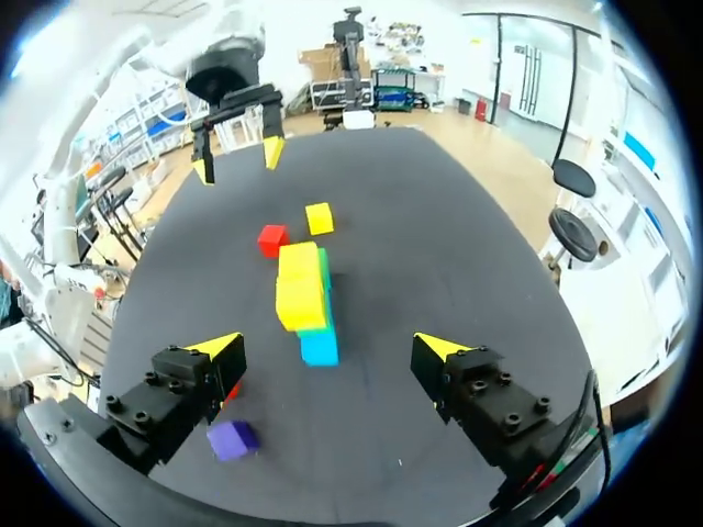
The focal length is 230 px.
Of the two upright gridlines in a rule-of-thirds overlay, which one, right or left, is closer to the purple cube located at (233, 439)?
left
If the gripper traveled in a straight line from the camera to each object, which trip would be longer, the yellow cube located at (319, 213) or the purple cube located at (233, 439)?
the yellow cube
Suppose the arm on whichever side of the frame is closer handles the purple cube located at (233, 439). Is that the right-side arm?
no
